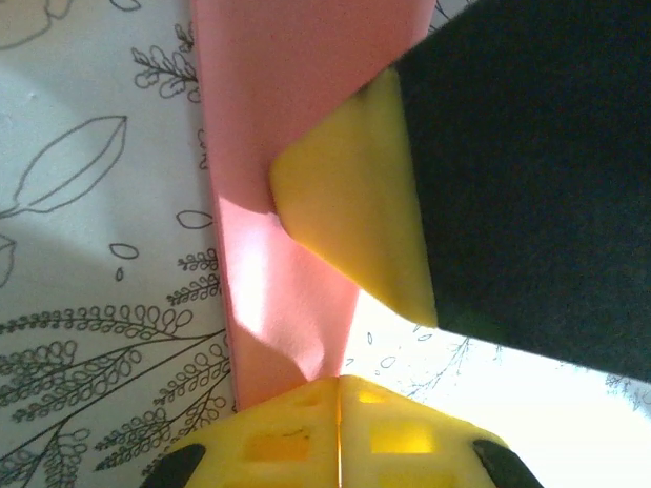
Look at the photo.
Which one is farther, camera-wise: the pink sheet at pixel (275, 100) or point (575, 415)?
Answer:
Point (575, 415).
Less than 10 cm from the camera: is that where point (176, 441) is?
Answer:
Yes.
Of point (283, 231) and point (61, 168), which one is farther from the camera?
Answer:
Point (283, 231).
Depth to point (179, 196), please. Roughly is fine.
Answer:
7 cm.
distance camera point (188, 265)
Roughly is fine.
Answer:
8 cm.
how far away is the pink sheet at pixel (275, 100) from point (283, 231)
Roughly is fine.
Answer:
3 cm.
